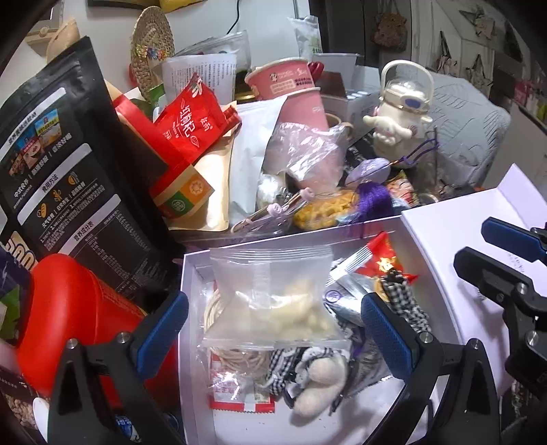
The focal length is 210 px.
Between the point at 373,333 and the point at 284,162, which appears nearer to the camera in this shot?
the point at 373,333

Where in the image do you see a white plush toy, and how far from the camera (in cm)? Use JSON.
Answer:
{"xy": [318, 380], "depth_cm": 10.9}

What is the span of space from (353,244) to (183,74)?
1.113ft

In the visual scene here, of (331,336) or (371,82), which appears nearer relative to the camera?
(331,336)

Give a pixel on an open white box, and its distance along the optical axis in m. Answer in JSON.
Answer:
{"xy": [187, 273], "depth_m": 0.177}

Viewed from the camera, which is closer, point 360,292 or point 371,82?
point 360,292

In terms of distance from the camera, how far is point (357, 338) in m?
0.141

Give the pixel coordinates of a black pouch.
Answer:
(68, 170)

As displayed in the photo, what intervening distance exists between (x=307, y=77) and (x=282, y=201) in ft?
0.527

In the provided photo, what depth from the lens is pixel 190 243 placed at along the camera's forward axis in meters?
0.202

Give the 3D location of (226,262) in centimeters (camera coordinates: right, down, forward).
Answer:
(-3.1, 2.2, 14.2)

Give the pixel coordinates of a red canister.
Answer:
(68,308)

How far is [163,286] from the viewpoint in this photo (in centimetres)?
20.0

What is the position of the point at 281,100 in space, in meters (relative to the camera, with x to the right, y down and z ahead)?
(0.010, -0.135, 0.187)

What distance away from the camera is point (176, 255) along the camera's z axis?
0.210 meters

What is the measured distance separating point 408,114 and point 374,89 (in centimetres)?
21.3

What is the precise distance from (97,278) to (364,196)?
229mm

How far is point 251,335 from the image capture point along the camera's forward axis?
0.125 m

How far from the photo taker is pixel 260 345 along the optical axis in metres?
0.123

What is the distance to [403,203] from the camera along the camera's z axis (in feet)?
0.633

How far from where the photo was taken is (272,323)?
5.04 inches
